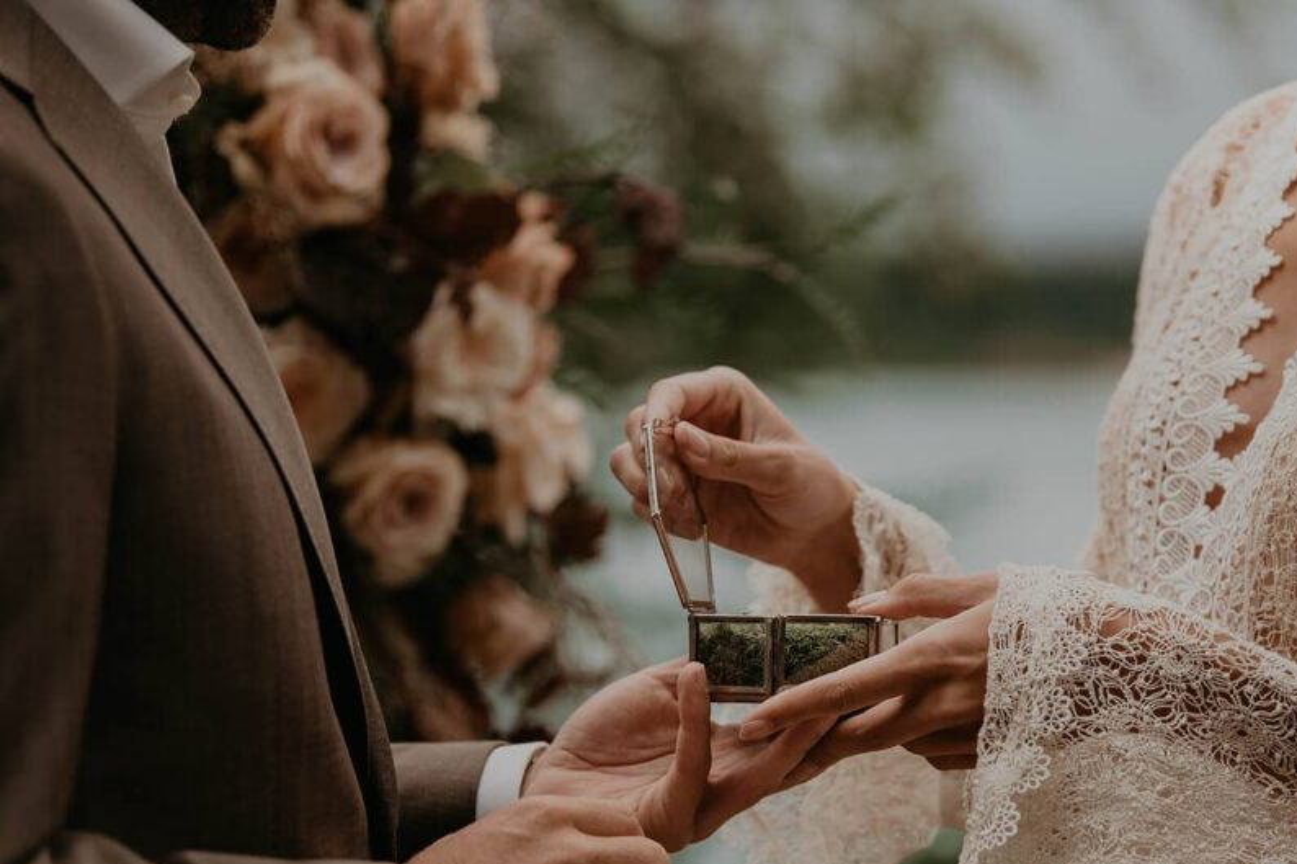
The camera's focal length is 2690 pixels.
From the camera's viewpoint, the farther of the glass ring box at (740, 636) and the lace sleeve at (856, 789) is the lace sleeve.
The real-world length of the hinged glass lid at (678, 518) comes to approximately 0.1 metres.
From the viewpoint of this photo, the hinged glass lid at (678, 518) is 1.3 metres away.
